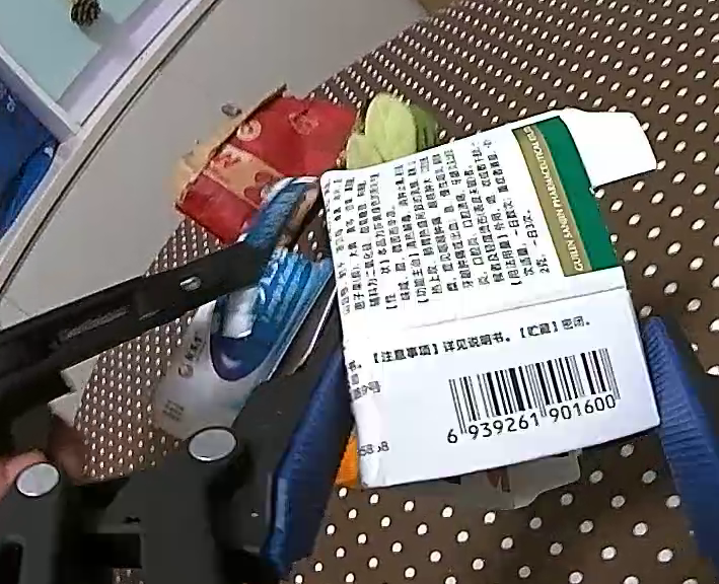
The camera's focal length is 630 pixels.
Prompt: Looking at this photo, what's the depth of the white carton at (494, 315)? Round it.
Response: Roughly 11 cm.

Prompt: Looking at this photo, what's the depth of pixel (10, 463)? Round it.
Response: Roughly 19 cm.

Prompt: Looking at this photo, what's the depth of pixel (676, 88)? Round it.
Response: Roughly 24 cm.

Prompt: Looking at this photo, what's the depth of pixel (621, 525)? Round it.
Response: Roughly 16 cm.

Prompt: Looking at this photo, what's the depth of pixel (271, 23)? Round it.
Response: Roughly 95 cm.

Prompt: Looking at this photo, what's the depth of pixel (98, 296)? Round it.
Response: Roughly 20 cm.

